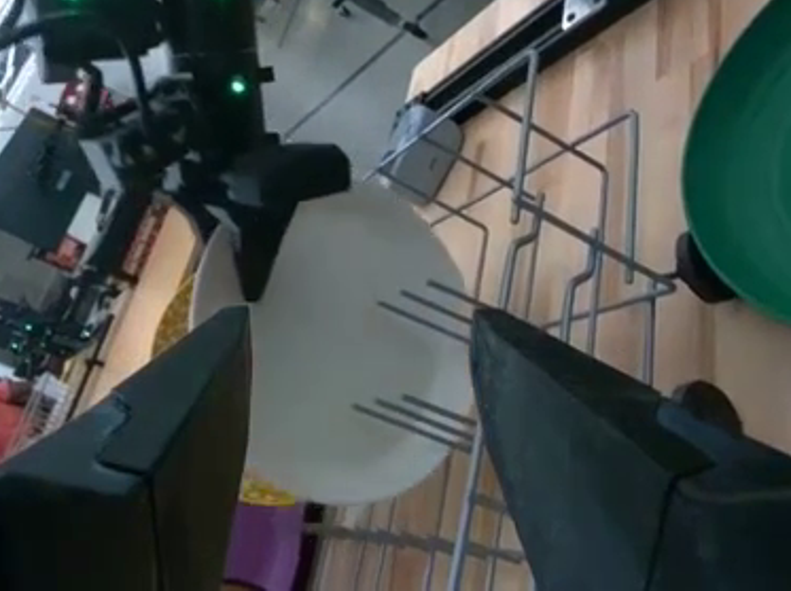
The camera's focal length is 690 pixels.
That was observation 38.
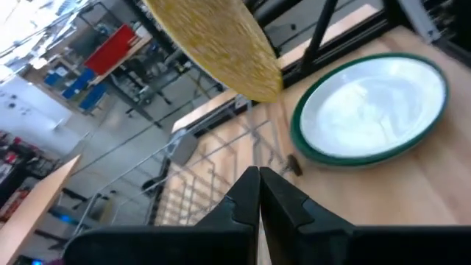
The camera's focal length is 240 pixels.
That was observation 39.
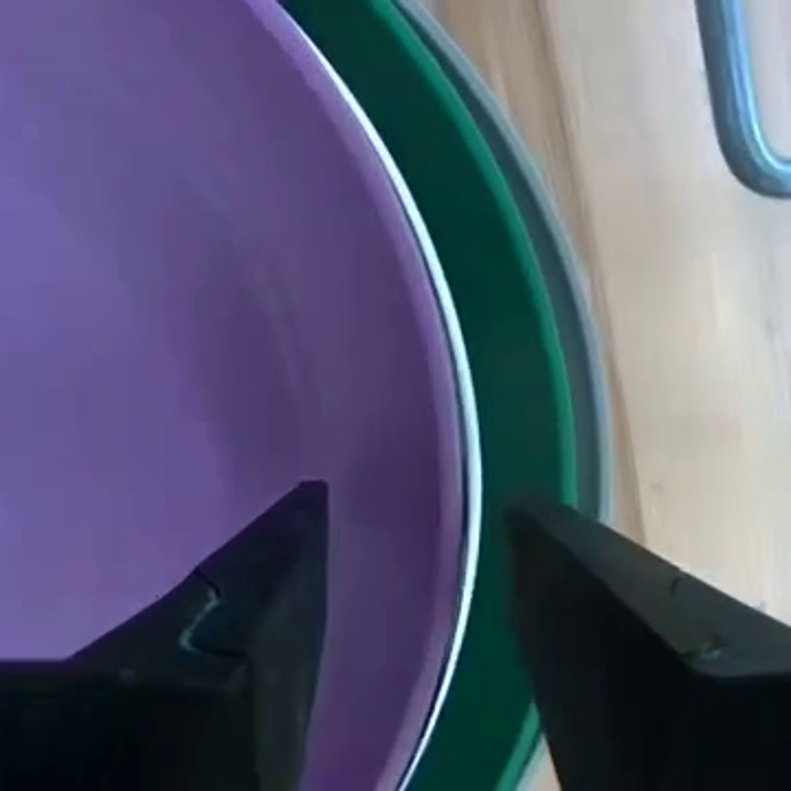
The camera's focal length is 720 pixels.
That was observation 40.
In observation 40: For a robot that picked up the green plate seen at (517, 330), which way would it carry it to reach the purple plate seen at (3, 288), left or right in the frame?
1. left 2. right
1.
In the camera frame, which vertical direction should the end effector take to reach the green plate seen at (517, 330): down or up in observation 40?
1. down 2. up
2.
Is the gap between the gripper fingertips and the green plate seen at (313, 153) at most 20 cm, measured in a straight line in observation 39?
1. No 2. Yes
1.
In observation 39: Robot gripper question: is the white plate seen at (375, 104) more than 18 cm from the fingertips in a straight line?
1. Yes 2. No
1.
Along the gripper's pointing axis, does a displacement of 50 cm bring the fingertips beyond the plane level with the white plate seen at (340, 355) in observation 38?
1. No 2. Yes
2.
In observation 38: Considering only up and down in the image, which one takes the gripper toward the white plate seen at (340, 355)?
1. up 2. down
2.
